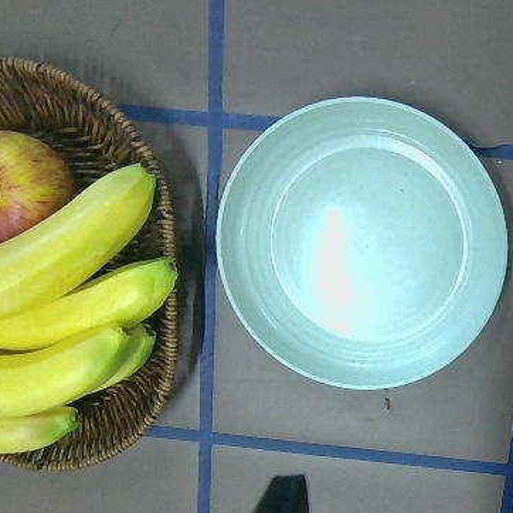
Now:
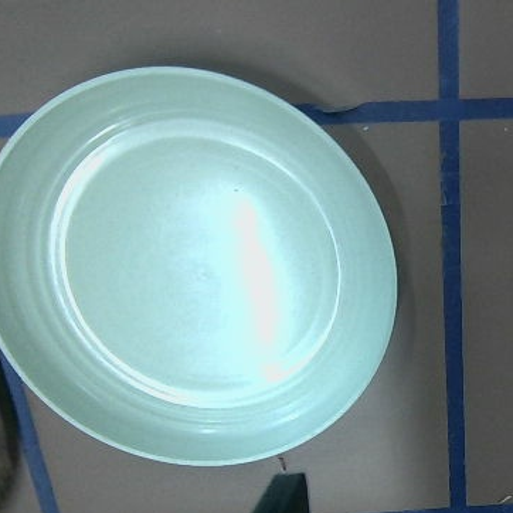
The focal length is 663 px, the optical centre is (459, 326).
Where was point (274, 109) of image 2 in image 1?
[445, 138]
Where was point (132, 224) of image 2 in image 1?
[326, 202]
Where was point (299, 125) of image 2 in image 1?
[460, 150]
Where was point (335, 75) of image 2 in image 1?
[486, 123]
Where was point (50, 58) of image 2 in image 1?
[298, 83]
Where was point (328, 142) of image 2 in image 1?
[477, 165]
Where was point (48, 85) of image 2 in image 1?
[292, 101]
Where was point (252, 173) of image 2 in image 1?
[417, 180]
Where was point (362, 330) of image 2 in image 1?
[471, 305]
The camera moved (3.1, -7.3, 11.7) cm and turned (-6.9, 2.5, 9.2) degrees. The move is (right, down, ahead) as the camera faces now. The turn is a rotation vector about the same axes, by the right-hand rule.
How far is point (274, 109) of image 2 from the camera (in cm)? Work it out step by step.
Match in image 1: (445, 138)
Lens distortion: small
Without the rotation = (445, 138) rotated by (6.9, -2.5, -9.2) degrees = (377, 55)
Shift in x = 377 - 274 = 103 px
Pixels from centre = 377 - 459 = -82 px
Depth = (focal length × move right - pixels from centre × move ahead) / shift = (663 × 3.1 - (-82) × 11.7) / 103 = (2055.3 - (-959.4)) / 103 = 3014.7 / 103 = 29.3 cm
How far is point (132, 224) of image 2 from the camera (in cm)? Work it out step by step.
Match in image 1: (326, 202)
Lens distortion: small
Without the rotation = (326, 202) rotated by (6.9, -2.5, -9.2) degrees = (266, 142)
Shift in x = 266 - 132 = 134 px
Pixels from centre = 266 - 459 = -193 px
Depth = (focal length × move right - pixels from centre × move ahead) / shift = (663 × 3.1 - (-193) × 11.7) / 134 = (2055.3 - (-2258.1)) / 134 = 4313.4 / 134 = 32.2 cm
